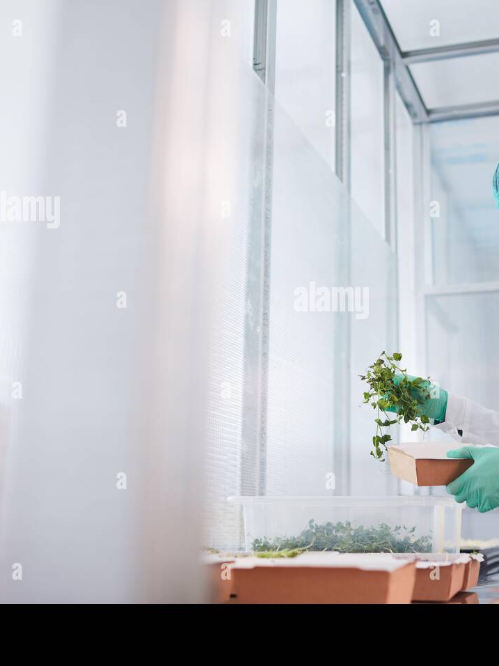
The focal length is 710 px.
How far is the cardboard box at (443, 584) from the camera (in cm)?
106.8
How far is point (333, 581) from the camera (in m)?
0.956
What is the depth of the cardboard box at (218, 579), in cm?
99.4
